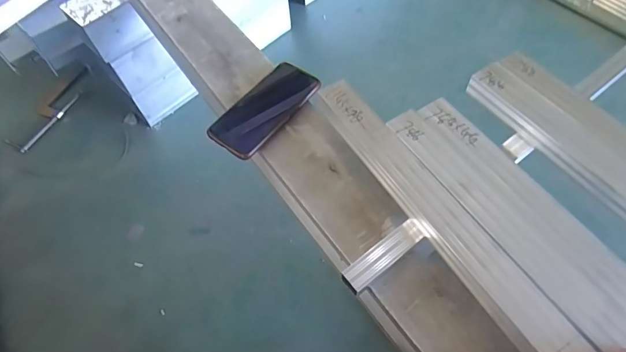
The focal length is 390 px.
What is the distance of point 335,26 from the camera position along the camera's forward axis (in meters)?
1.208

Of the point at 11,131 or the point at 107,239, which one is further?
the point at 11,131

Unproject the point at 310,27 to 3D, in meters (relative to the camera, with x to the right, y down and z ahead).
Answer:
(-0.008, -0.458, 1.204)

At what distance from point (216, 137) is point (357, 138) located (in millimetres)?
185

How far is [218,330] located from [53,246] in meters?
0.425

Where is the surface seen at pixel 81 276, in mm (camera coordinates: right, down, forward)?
(-502, 218, 846)

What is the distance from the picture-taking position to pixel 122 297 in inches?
32.35

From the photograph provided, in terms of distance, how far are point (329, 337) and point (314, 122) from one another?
475mm

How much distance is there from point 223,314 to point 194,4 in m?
0.587

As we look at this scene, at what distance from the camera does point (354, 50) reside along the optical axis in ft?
3.766

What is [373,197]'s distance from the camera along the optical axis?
1.507 ft

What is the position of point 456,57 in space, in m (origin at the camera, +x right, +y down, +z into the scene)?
(0.411, -0.338, 1.118)

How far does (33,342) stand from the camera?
78.0 centimetres

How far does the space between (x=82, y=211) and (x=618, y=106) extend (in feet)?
4.409

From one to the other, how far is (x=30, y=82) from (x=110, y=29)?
1.399ft

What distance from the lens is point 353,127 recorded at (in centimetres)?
45.2

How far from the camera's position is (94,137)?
1.005 m

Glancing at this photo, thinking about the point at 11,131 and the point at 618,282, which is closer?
the point at 618,282

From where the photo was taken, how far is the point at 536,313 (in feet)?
1.113

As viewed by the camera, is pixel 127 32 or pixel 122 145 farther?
pixel 122 145

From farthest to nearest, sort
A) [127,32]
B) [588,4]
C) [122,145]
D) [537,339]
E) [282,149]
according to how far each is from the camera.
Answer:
[122,145] → [127,32] → [588,4] → [282,149] → [537,339]

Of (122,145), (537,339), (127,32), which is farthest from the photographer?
(122,145)

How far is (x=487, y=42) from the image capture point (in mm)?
1155
